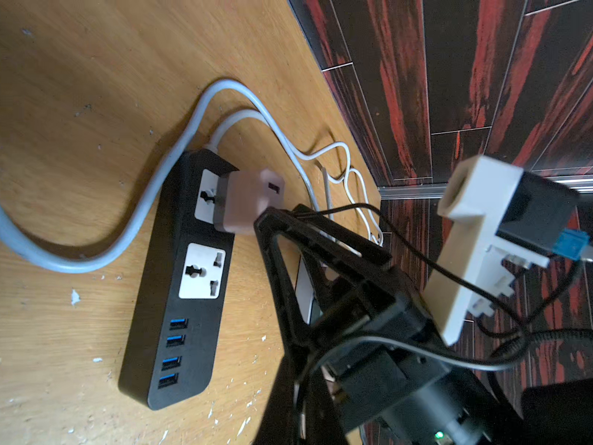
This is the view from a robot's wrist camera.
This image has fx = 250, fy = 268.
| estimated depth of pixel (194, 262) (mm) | 170 |
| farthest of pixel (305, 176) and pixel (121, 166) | pixel (305, 176) |
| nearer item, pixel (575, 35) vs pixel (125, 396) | pixel (125, 396) |
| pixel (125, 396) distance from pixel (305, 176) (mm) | 292 |
